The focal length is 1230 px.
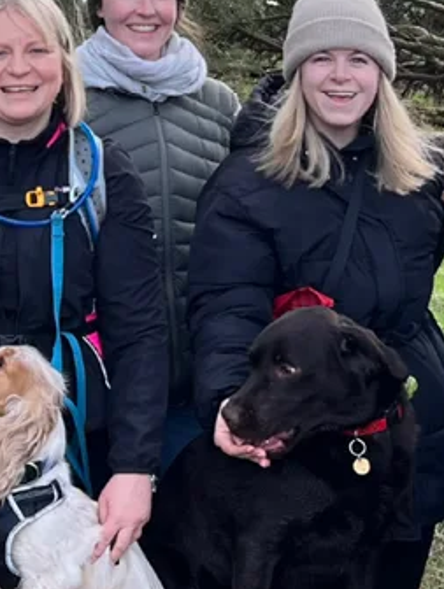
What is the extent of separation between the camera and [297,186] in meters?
3.00

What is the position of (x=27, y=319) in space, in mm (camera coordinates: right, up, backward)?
(-438, -57, -2833)

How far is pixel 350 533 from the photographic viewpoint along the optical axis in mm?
2809

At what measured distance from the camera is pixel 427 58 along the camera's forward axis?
10160 millimetres

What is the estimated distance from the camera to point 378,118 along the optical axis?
10.1 ft

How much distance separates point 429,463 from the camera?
10.4 feet

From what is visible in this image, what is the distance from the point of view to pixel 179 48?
3456 mm

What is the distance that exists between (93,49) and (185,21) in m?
0.42

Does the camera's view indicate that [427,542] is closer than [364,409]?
No

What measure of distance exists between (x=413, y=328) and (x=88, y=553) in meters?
1.00

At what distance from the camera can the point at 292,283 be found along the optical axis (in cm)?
305

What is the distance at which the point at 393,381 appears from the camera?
2.78 meters

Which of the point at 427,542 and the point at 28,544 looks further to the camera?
the point at 427,542

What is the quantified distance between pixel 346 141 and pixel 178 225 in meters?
0.54

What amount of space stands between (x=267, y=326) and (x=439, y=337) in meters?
0.63

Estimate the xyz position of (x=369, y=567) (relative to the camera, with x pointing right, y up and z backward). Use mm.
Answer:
(347, -643, -2891)

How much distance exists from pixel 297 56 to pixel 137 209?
562mm

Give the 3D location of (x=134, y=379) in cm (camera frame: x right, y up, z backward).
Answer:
(-20, -20, -287)

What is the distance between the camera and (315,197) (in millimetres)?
2997

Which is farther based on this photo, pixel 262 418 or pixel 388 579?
pixel 388 579

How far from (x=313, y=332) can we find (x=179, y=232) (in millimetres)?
742
